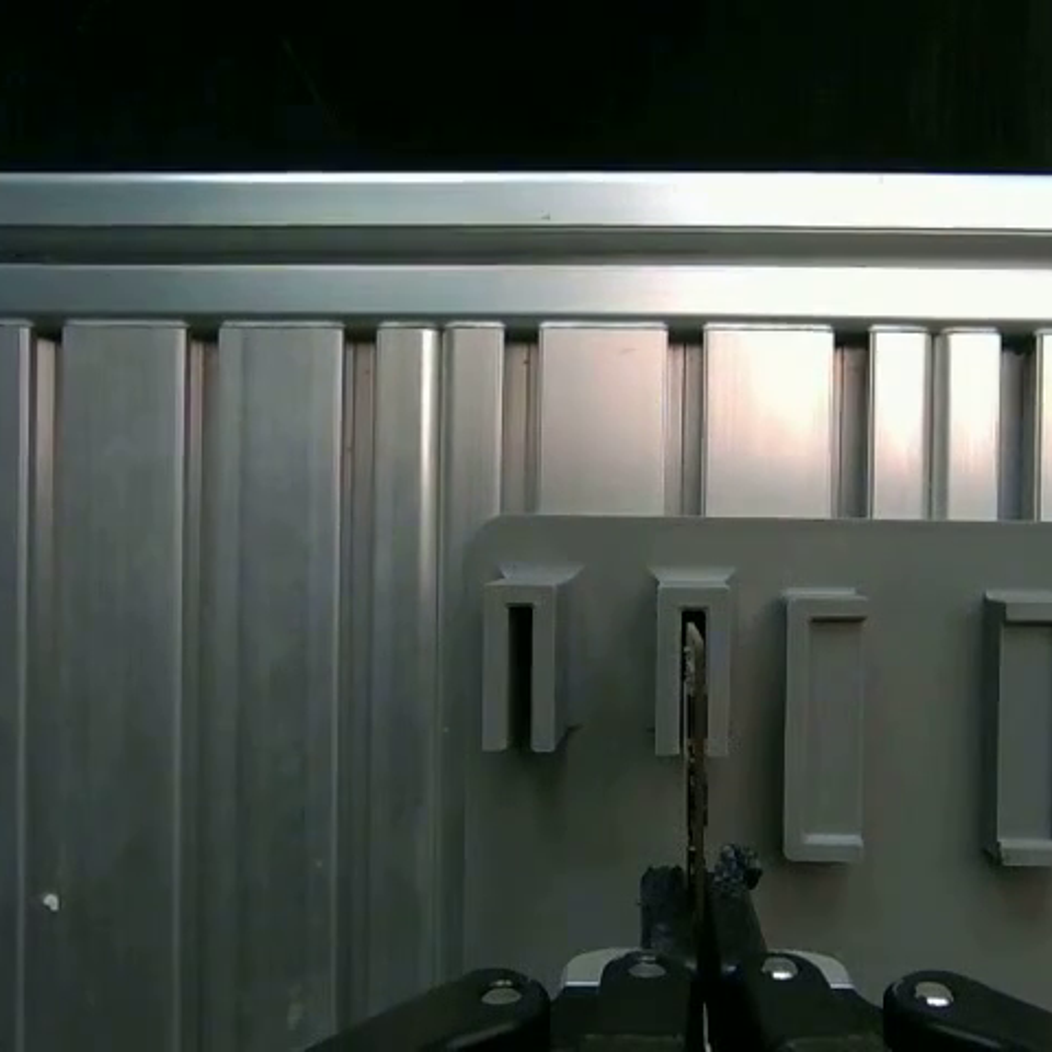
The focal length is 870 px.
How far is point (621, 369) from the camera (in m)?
0.207
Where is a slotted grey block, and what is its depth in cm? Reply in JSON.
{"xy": [1035, 630], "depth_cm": 19.0}
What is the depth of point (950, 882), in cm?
20.0
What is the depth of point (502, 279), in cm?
20.8
